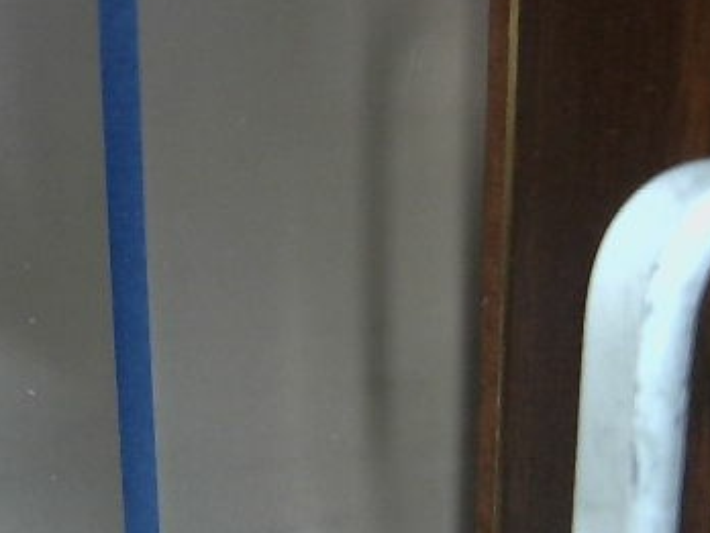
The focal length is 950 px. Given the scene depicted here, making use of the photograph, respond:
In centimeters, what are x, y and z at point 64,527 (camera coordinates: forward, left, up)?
(25.5, 8.1, -7.3)

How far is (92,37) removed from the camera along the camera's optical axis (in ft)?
0.771

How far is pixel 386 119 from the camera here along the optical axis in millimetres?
270

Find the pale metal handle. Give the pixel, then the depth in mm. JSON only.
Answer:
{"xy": [633, 442], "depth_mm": 136}

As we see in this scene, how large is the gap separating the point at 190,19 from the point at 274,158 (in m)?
0.043

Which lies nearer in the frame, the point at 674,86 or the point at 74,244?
the point at 674,86

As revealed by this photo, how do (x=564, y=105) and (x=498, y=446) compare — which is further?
(x=498, y=446)

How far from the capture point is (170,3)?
24.1cm

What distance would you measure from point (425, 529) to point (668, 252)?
18.5 cm

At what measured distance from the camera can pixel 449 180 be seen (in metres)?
0.281

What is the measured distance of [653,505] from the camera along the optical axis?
5.34 inches

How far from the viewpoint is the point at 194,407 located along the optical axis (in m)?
0.263

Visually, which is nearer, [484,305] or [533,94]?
[533,94]

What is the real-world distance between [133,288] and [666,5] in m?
0.145

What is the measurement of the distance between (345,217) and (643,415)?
14.5cm

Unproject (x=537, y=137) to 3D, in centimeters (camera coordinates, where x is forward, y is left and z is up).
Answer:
(25.9, -4.8, 3.4)

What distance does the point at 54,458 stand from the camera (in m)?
0.250

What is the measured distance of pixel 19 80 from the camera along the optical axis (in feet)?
0.754
